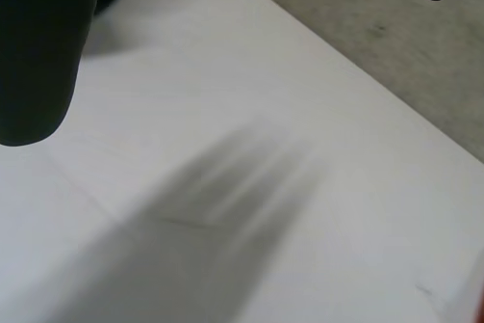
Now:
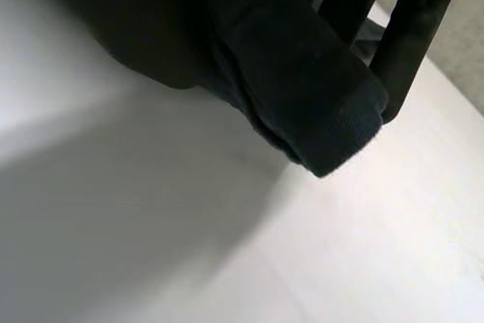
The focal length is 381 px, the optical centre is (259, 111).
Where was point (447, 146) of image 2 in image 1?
[389, 166]
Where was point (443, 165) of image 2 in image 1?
[381, 186]
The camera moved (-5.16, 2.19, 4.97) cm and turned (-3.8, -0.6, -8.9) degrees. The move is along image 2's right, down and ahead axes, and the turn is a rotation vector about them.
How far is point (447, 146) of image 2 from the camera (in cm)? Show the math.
In image 1: (389, 166)
Lens distortion: small
Without the rotation = (389, 166) rotated by (3.8, 0.6, 8.9) degrees = (384, 160)
Disparity in x = 384 - 447 = -63 px
Pixels from centre = 384 - 259 = 125 px
Depth = (focal length · move right - pixels from centre · move ahead) / disparity = (381 · (-5.16) - 125 · 4.97) / (-63) = (-1965.96 - 621.25) / (-63) = -2587.21 / (-63) = 41.1 cm
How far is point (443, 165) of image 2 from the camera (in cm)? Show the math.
In image 1: (381, 186)
Lens distortion: small
Without the rotation = (381, 186) rotated by (3.8, 0.6, 8.9) degrees = (373, 178)
Disparity in x = 373 - 443 = -70 px
Pixels from centre = 373 - 259 = 114 px
Depth = (focal length · move right - pixels from centre · move ahead) / disparity = (381 · (-5.16) - 114 · 4.97) / (-70) = (-1965.96 - 566.58) / (-70) = -2532.54 / (-70) = 36.2 cm
